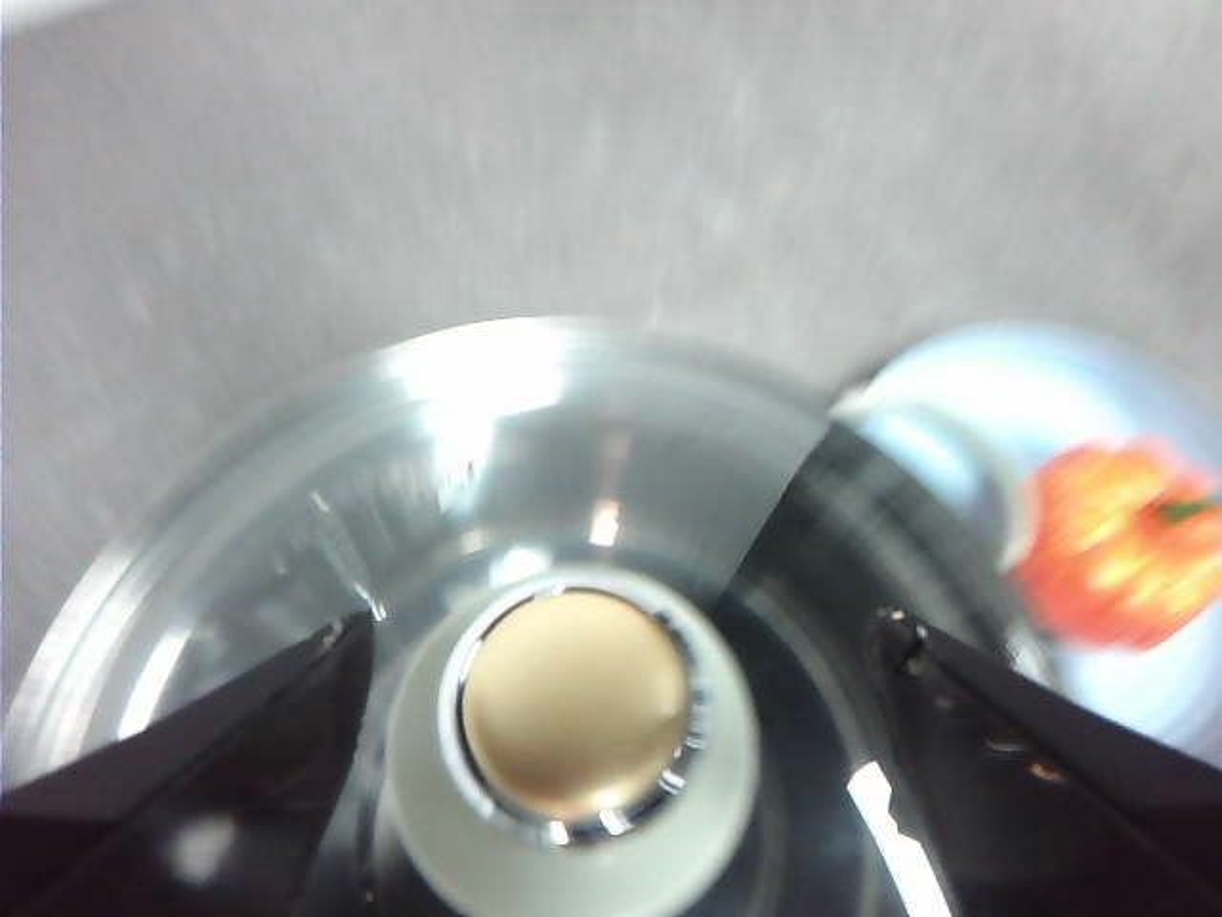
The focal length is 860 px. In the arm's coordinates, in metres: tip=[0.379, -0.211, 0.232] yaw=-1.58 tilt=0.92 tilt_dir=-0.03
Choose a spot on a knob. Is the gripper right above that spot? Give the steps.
Knob: pixel (573, 705)
Going straight down, the gripper lands at: (621, 682)
Error right in the image ≈ -0.008 m
Error up in the image ≈ -0.004 m
Image right, in the arm's axes = (cos(yaw), sin(yaw)) = (cos(-1.58), sin(-1.58)) = (-0.009, -1.000)
Image up, in the arm's axes = (-sin(yaw), cos(yaw)) = (1.000, -0.009)
Move = error right · image right + error up · image up = -0.008 · (-0.009, -1.000) + (-0.004) · (1.000, -0.009) = (-0.004, 0.008) m
New position = tip + move = (0.379, -0.211) + (-0.004, 0.008) = (0.375, -0.203) m
Length of the move = √((-0.004)² + 0.008²) = 0.009 m
Lined up (within 0.02 m)? 0.009 < 0.02, so yes
